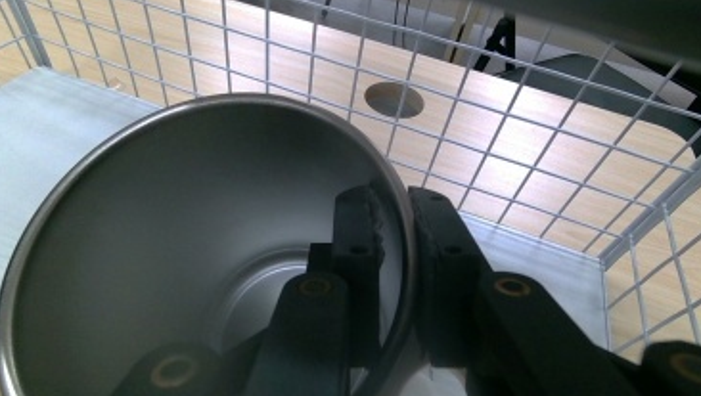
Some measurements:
Distance from camera to point (374, 349): does it exceed 3.9 cm? Return a boolean. -> true
Who's farther from the camera here, the cup seen at (205, 255) or point (382, 111)? -> point (382, 111)
What is the true 3D distance from point (374, 349) to the cup seen at (205, 255)? -> 10.7 cm
If I'm looking through this camera, how far away is point (163, 163)? -> 14.1 cm
From where the camera stands, is point (69, 383) or point (171, 287) closer? -> point (69, 383)
Say how far point (163, 163) is from point (426, 259). -> 10.0 cm
